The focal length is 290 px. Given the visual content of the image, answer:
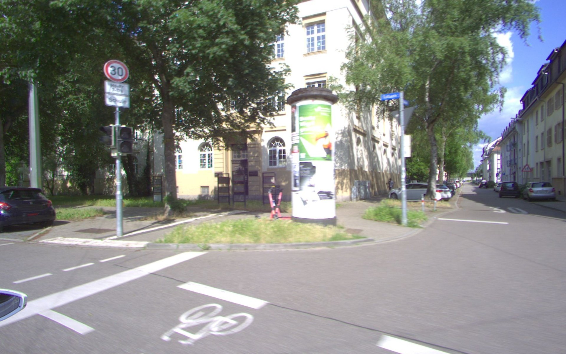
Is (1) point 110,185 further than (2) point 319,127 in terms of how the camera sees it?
Yes

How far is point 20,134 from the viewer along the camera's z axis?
921 inches

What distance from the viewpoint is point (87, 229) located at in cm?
945

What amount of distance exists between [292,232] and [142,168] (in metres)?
34.4

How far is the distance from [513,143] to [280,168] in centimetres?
4788

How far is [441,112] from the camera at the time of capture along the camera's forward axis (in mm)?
16403

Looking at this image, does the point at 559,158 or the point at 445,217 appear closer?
the point at 445,217

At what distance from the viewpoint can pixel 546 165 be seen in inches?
1238

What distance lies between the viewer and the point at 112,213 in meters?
14.1

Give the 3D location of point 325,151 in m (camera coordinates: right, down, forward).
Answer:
(1.30, -0.90, 8.89)

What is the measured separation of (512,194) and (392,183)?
1073 cm

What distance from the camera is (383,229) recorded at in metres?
9.26

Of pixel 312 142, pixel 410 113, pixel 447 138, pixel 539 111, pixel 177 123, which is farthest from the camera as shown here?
pixel 539 111

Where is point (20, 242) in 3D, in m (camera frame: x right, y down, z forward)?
(-6.90, 1.52, 7.59)

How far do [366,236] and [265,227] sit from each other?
9.08 ft

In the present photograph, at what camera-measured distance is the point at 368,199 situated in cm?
2308

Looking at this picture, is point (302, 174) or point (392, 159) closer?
point (302, 174)

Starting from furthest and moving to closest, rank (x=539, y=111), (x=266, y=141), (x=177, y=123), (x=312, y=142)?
(x=539, y=111)
(x=266, y=141)
(x=177, y=123)
(x=312, y=142)

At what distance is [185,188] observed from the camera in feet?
85.1

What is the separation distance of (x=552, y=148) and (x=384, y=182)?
16774 millimetres

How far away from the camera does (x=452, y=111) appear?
51.4 feet

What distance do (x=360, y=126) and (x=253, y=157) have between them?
30.6ft

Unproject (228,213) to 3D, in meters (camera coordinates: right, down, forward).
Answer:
(-2.46, 1.35, 13.01)
